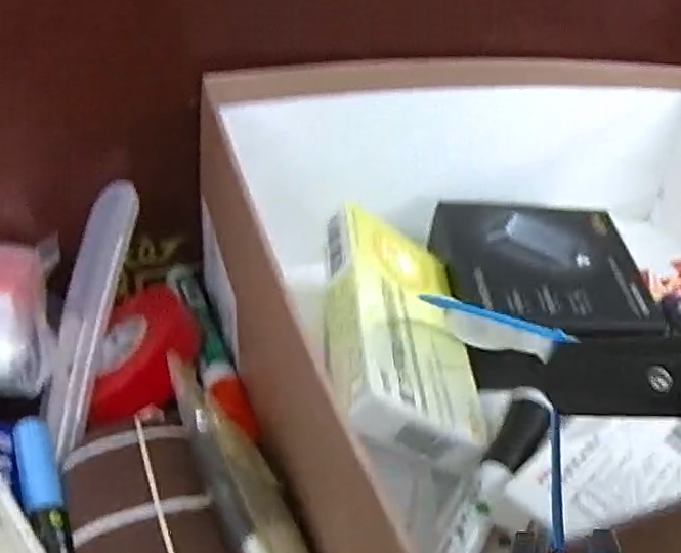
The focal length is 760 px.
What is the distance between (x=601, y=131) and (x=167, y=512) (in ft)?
1.079

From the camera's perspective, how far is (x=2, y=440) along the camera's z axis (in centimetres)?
29.4

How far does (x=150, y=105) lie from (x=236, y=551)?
21.1cm

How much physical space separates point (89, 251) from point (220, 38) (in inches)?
4.50

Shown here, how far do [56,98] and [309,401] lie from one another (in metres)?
0.211

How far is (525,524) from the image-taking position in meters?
0.255

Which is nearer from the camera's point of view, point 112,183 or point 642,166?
point 112,183

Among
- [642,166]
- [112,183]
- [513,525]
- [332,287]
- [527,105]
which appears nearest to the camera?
[513,525]

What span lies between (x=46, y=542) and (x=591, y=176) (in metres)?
0.369

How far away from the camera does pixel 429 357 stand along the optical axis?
0.322 metres

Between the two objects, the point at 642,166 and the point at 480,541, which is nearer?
the point at 480,541

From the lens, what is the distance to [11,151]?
344mm

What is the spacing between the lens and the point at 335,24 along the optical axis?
14.42 inches

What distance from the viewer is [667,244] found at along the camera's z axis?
0.475 metres

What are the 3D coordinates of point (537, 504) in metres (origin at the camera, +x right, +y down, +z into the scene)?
(0.068, 0.081, 0.257)

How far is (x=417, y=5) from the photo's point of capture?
14.70 inches

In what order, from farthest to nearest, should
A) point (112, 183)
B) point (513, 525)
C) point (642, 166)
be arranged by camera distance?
point (642, 166), point (112, 183), point (513, 525)

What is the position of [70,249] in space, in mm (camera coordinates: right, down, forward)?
(-142, -17, 381)

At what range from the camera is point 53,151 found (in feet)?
1.155

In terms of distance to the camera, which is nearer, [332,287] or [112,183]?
[332,287]

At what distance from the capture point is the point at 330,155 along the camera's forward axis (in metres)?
0.390

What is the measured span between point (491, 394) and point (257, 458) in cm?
12.1

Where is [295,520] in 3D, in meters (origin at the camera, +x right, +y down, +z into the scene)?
(-0.019, 0.088, 0.274)
